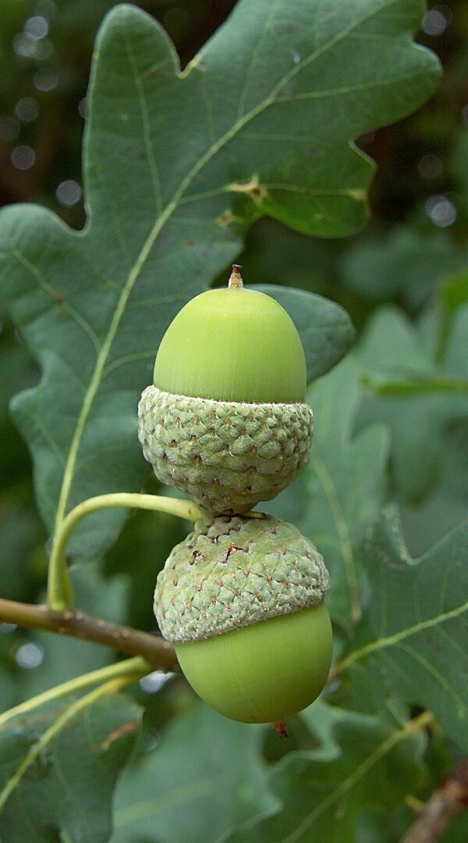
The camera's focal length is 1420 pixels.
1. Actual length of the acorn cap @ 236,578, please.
In real life, the acorn cap @ 236,578 is about 18 mm long.
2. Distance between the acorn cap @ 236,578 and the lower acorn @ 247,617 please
Going straight from the acorn cap @ 236,578 to the lower acorn @ 247,617 covers 4 mm.
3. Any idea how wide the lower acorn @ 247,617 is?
Measured across, the lower acorn @ 247,617 comes to 17 mm.
